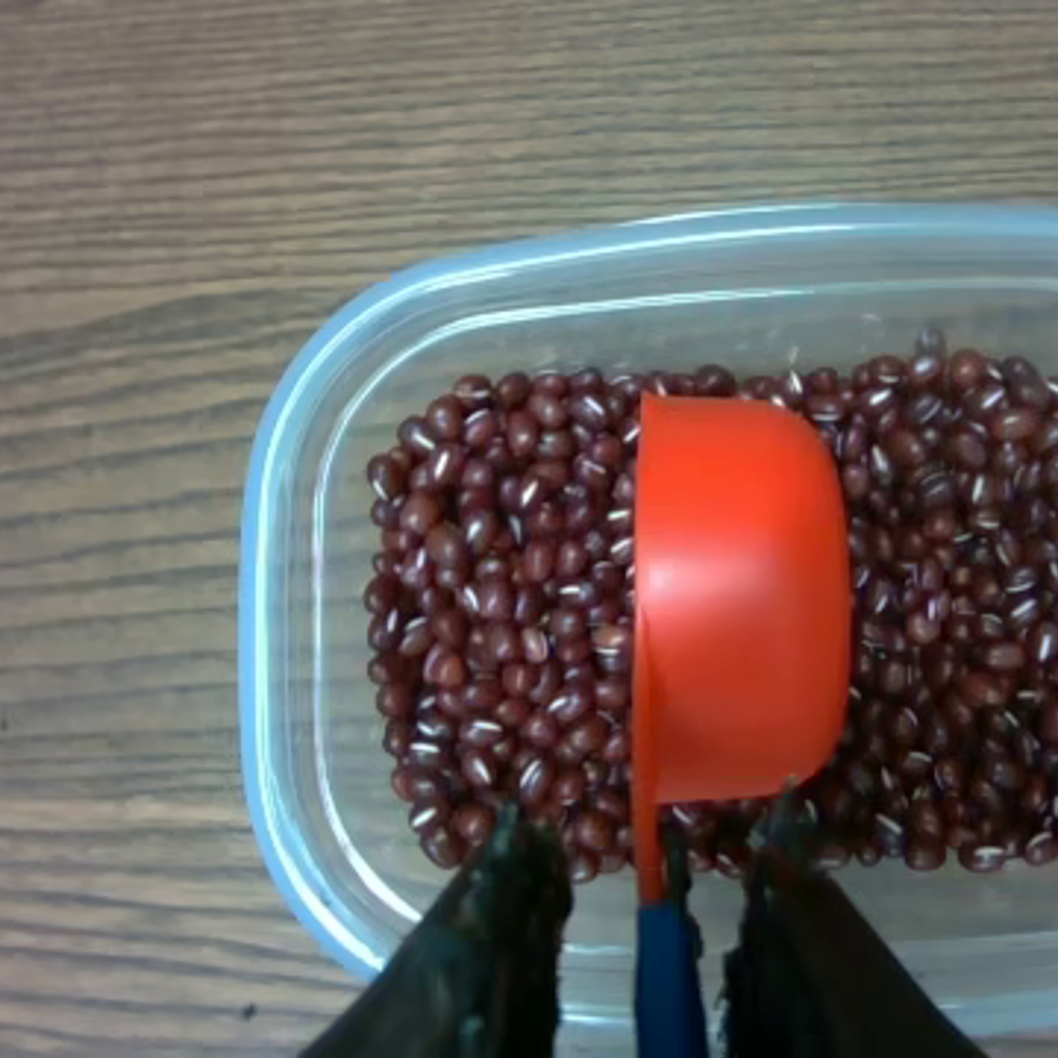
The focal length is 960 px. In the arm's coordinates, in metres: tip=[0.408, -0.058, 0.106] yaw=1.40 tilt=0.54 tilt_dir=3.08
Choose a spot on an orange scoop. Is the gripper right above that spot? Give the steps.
Orange scoop: at (742, 553)
Spot straight below the gripper: (684, 802)
Error right in the picture: about 0.008 m
Error up in the picture: about 0.034 m
Picture right, in the arm's axes = (cos(yaw), sin(yaw)) = (cos(1.40), sin(1.40)) = (0.170, 0.985)
Picture up, in the arm's axes = (-sin(yaw), cos(yaw)) = (-0.985, 0.170)
Move = error right * picture right + error up * picture up = 0.008 * (0.170, 0.985) + 0.034 * (-0.985, 0.170) = (-0.032, 0.014) m
New position = tip + move = (0.408, -0.058) + (-0.032, 0.014) = (0.376, -0.044) m
Distance to move = sqrt((-0.032)^2 + 0.014^2) = 0.035 m
Lined up (within 0.02 m)? 0.035 >= 0.02, so no
